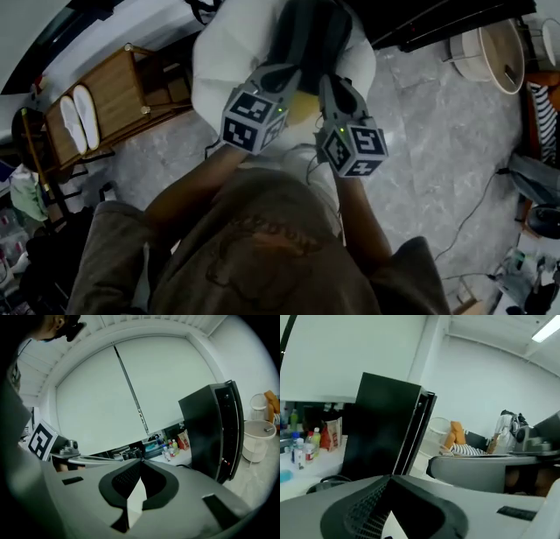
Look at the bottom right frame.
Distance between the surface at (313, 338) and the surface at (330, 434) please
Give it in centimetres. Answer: 65.2 centimetres
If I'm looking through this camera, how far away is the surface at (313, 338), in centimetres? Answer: 38.1 centimetres
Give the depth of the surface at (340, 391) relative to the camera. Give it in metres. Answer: 0.727 metres
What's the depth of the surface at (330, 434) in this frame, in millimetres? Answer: 740 millimetres
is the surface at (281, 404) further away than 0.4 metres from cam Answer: yes
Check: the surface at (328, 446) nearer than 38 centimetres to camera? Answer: no
